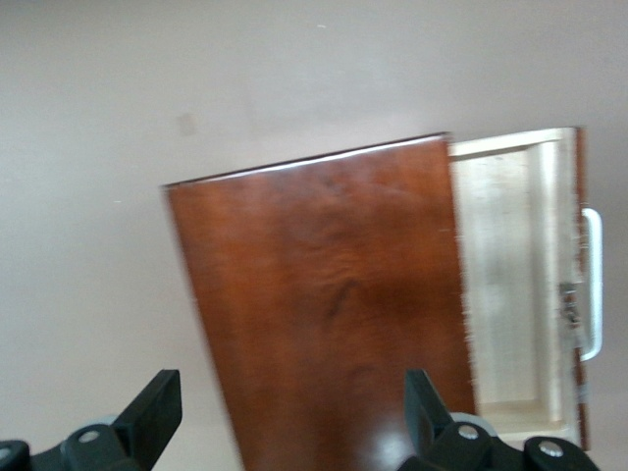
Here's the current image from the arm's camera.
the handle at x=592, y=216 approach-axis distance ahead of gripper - 20.6 centimetres
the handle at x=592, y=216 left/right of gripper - right
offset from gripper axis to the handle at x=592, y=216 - 27.5 centimetres right, 6.7 centimetres up
